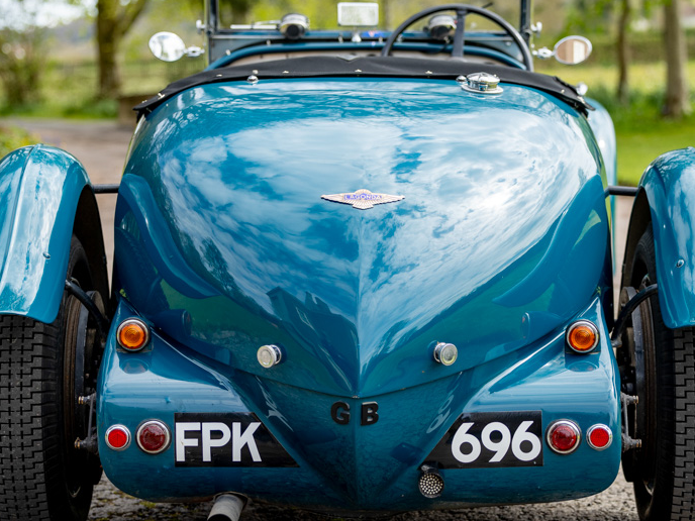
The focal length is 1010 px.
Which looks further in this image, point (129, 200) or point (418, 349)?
point (129, 200)

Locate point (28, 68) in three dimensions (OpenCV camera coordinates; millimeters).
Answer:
(-9758, -5896, 30843)

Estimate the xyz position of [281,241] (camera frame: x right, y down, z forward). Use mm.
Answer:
(-171, -48, 2597)

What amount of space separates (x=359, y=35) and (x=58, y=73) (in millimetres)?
31799

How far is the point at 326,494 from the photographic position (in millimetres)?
2568

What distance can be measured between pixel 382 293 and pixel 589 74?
34.7m

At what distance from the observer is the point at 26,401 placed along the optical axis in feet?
8.92

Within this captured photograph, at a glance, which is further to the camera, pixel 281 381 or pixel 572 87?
pixel 572 87

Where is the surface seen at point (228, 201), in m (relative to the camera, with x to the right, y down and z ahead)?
(-0.32, -0.16, 2.73)

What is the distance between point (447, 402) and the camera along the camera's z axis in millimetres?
2525

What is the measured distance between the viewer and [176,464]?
256 centimetres

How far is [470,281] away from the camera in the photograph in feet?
8.46

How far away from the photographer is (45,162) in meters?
3.08

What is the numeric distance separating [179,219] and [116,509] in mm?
1075

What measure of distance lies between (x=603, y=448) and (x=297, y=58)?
183cm

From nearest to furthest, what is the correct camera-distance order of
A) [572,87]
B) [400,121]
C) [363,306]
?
[363,306], [400,121], [572,87]

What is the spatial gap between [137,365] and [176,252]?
32 cm

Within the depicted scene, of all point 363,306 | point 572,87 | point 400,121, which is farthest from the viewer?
point 572,87

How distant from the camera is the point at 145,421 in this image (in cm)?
256

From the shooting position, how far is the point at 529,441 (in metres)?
2.52

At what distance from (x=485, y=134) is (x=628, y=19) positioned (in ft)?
76.0

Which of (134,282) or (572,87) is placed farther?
(572,87)

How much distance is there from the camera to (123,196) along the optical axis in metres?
3.00
